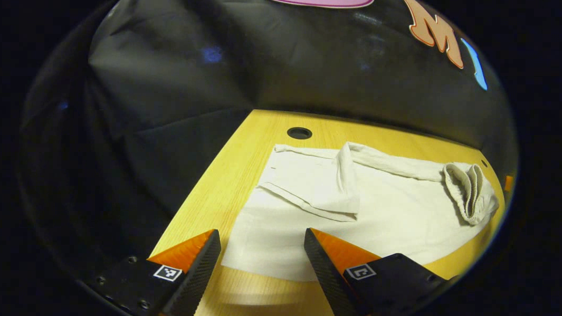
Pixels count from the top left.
How far from the camera would you say the point at <360, 70> is?
a. 0.180 metres b. 0.599 metres c. 0.329 metres d. 0.099 metres
Answer:
c
Depth-wise, which is further back, the point at <161, 136> or the point at <373, 190>?
a. the point at <373, 190> b. the point at <161, 136>
Answer:
b
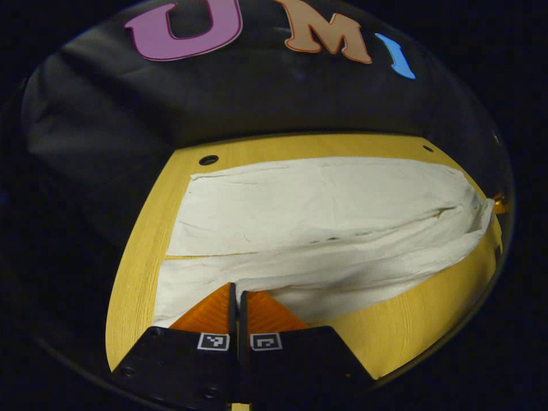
How far from the camera would you say the round yellow wooden table at pixel <137, 274> is?
a. 0.615 metres b. 0.329 metres c. 0.177 metres d. 1.147 metres
Answer:
c
Depth-wise, which is further back, the cream-white cloth trousers at pixel <325, 229> or the point at <176, 91>?
a. the cream-white cloth trousers at pixel <325, 229> b. the point at <176, 91>
Answer:
b
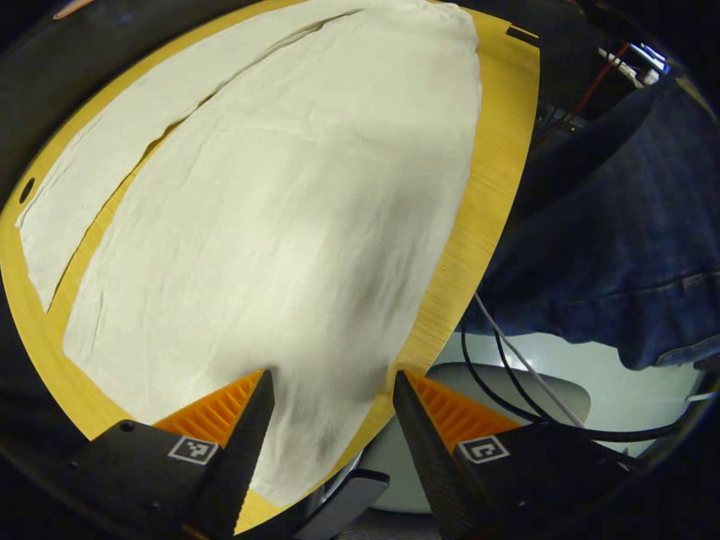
How far from the camera would you say the wooden table at pixel <501, 151> is?
a. 0.379 metres b. 0.180 metres
Answer:
b
Depth-wise, which is further back, the point at <245, 78> or the point at <191, 410>?
a. the point at <191, 410> b. the point at <245, 78>
Answer:
b
